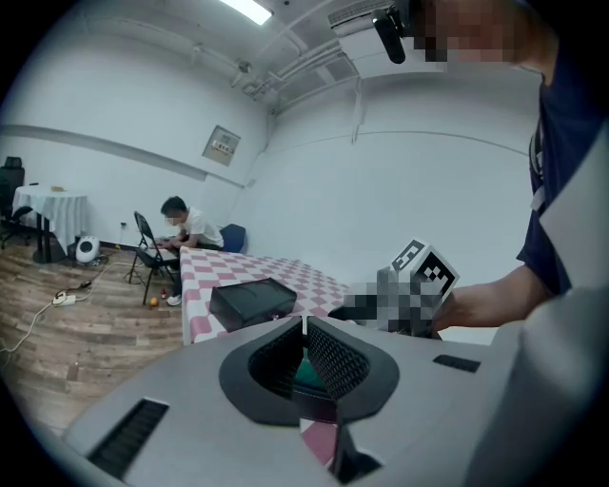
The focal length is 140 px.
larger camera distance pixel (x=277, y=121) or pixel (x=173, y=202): pixel (x=277, y=121)
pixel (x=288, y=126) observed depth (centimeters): 188.6
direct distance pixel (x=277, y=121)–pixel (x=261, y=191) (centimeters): 150.3
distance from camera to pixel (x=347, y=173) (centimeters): 118.3
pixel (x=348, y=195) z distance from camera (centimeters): 115.4
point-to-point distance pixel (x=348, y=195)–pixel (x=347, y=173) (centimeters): 22.3
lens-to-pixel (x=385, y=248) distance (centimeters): 93.0
